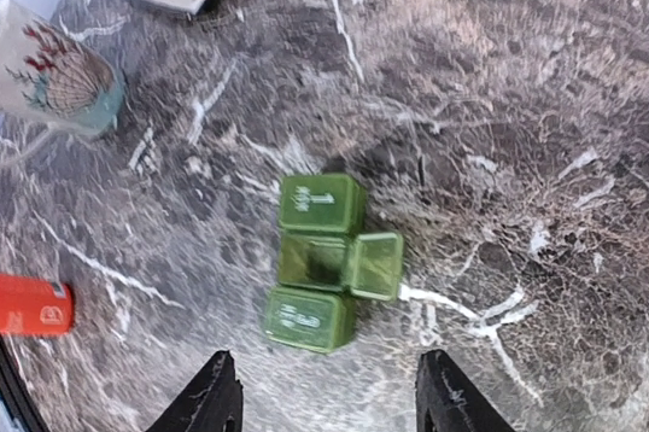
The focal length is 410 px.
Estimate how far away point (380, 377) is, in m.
0.19
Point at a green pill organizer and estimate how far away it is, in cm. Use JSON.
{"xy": [308, 320], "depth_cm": 18.6}
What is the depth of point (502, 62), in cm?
20.2
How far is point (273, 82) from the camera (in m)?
0.27
